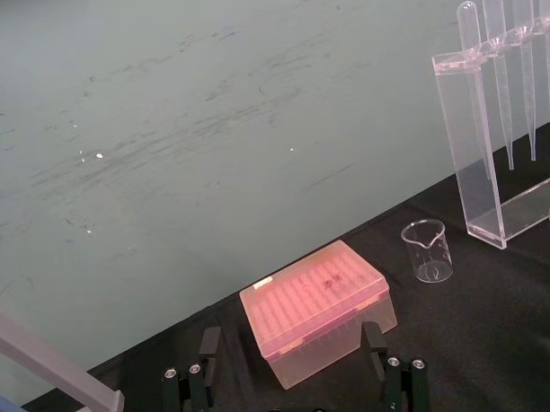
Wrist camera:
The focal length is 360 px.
From the camera, the spot at (298, 61) is more distant than the spot at (421, 239) by 314 millimeters.
The spot at (167, 145) sits 605 millimeters from the camera.
From the lens, the spot at (39, 355) is about 314 millimeters away.
Relative to the camera, the spot at (190, 199) sits at a depth of 645 millimeters.
The actual distance between the spot at (45, 287) and the spot at (39, 355) is close to 367 millimeters.
The estimated depth of the spot at (45, 287) from the camera is 624 millimeters.
